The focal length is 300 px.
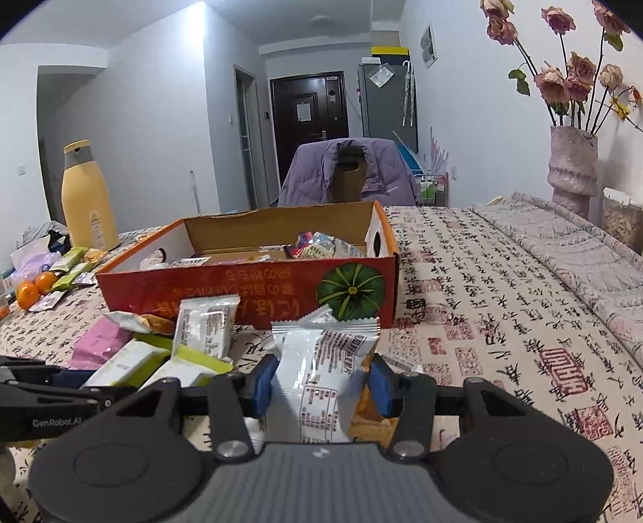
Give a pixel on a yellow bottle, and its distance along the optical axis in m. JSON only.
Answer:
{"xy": [86, 200], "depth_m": 0.536}

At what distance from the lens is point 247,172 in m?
3.446

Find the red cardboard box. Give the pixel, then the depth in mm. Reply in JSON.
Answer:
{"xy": [249, 288], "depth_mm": 254}

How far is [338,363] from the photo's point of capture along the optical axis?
12.4 centimetres

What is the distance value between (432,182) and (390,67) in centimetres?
159.7

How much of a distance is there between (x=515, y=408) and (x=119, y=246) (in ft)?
2.758

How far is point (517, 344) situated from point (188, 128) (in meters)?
3.040

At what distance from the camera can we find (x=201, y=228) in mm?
467

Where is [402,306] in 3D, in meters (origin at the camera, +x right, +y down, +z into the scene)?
(0.081, 0.016, 0.294)

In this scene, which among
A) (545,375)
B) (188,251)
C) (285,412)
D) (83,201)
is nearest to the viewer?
(285,412)

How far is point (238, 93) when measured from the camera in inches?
121.42

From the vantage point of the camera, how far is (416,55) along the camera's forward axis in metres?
2.017

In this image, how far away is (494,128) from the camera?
101.7 cm

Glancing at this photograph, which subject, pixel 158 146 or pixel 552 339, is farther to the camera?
pixel 158 146

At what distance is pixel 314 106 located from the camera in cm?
401.9

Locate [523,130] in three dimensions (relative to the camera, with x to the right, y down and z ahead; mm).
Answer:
(730, -581, 788)

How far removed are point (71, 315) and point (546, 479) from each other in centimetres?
51.8

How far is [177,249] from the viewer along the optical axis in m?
0.441

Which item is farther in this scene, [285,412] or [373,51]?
[373,51]

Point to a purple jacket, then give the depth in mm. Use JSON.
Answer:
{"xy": [309, 176], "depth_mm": 1189}
